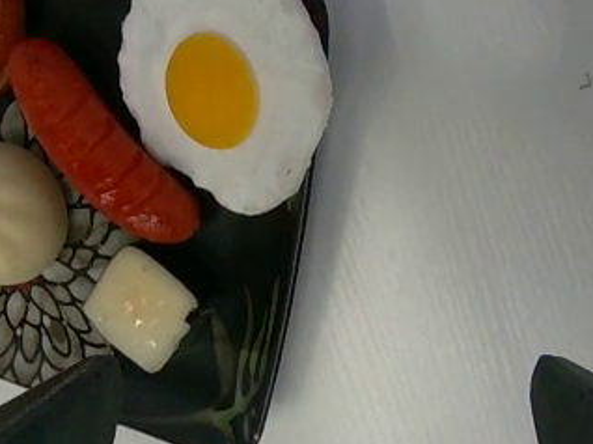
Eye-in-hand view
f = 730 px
Input: For someone looking through this camera's viewfinder, is the red sausage at [77, 129] on their left or right?
Output: left
Input: Along the image's horizontal, which way should someone push the red sausage at [77, 129] to move it toward the fried egg at [226, 86], left or right?
Output: right
